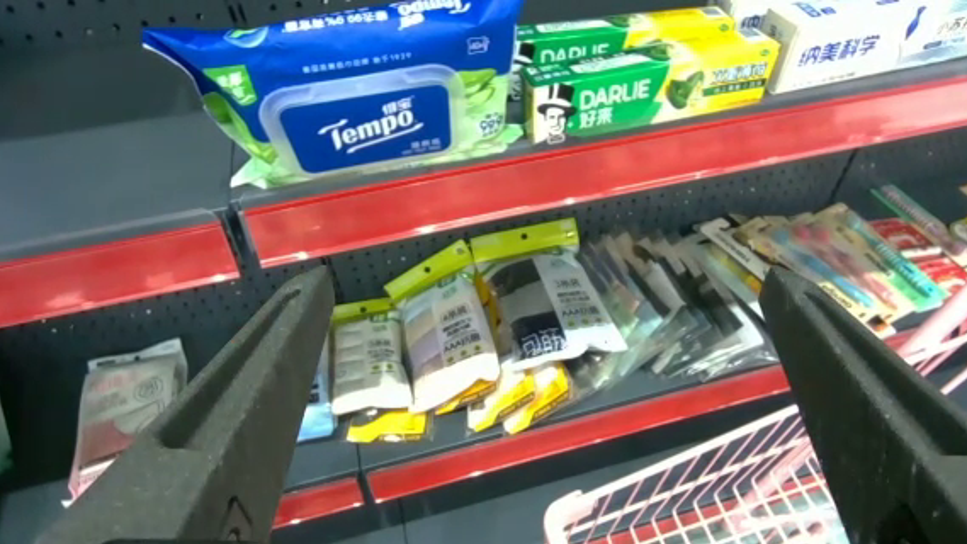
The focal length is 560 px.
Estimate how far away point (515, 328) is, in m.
0.663
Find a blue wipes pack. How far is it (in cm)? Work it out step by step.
Pixel: (361, 87)
Edge pixels: (207, 107), (508, 74)
Apparent size = sqrt((508 - 207)^2 + (107 - 74)^2) = 303 px
Real size: about 16.2 cm
Distance from the camera = focal length * real size / apparent size = 560 * 16.2 / 303 = 29.9 cm
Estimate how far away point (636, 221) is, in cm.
81.9
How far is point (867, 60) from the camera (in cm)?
41.2
